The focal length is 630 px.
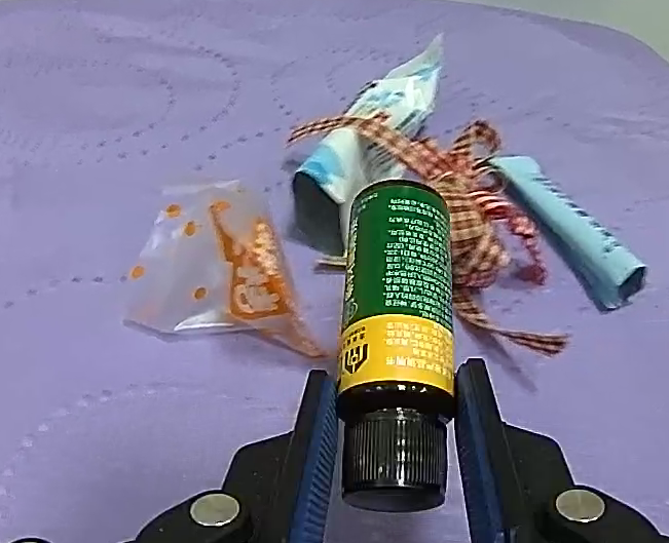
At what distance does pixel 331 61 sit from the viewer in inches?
13.08

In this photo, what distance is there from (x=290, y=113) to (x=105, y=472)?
0.19 meters

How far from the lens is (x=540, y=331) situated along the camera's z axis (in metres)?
0.20

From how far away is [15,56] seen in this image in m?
0.32

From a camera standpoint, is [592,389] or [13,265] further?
[13,265]

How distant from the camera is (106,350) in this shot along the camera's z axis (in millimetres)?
187

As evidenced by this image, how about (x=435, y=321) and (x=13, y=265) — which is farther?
(x=13, y=265)

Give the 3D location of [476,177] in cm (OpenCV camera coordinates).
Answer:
(5.6, -3.7, 24.2)

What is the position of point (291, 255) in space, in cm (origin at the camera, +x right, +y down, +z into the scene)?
(-1.5, -0.6, 22.3)

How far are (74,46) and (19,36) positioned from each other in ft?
0.16

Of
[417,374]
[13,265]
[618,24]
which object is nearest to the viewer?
[417,374]

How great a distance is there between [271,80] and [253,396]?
18.7 cm

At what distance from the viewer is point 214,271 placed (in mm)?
186

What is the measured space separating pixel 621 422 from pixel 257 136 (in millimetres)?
191

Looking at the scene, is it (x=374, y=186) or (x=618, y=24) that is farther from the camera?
(x=618, y=24)

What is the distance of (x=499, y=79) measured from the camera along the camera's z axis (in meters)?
0.33

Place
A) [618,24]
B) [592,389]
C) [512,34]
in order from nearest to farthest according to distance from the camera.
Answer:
[592,389]
[512,34]
[618,24]

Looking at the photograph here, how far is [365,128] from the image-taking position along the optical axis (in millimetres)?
228

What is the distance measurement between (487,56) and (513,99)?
51mm

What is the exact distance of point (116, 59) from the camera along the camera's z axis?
0.32 metres

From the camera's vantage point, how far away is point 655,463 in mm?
168

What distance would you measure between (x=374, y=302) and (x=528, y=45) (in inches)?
12.15

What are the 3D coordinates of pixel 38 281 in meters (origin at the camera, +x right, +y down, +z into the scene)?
(-0.104, 0.005, 0.204)
